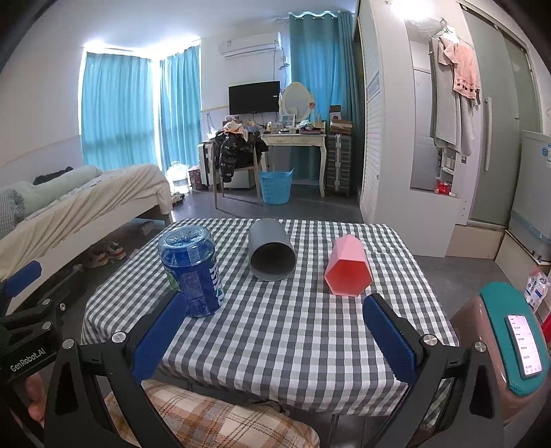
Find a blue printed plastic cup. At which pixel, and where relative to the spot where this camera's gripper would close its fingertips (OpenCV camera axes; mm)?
[193, 272], offset (-93, 9, 96)

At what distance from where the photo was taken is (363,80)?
1.908m

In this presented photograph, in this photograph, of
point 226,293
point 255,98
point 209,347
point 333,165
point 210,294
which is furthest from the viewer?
point 255,98

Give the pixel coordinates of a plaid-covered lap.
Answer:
(220,420)

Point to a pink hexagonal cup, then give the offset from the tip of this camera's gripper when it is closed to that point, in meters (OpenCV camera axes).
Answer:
(348, 271), offset (0.098, 0.016, 0.144)

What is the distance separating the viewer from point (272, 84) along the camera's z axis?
7.461 ft

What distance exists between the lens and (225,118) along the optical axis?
2713 mm

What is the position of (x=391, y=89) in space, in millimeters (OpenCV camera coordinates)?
(633, -780, 836)

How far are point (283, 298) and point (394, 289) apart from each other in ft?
0.578

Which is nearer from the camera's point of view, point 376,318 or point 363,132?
point 376,318

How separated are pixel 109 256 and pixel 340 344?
1.680 metres

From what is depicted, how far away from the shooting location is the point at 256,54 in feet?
7.084

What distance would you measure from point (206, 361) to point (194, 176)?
9.817 ft

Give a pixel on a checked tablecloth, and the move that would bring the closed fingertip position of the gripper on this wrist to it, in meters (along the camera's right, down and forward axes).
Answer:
[282, 331], offset (0.009, 0.085, 0.111)

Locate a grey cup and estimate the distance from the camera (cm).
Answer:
(270,255), 36.9 cm

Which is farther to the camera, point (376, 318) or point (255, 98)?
point (255, 98)

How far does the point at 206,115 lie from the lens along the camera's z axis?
279.1 centimetres

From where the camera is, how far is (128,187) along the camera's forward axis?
125.9cm

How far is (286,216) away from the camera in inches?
75.49

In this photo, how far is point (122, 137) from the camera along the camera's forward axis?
2.390 metres

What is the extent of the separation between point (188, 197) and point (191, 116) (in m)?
1.493

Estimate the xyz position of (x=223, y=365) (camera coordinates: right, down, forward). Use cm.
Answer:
(-5.7, 14.6, 19.5)
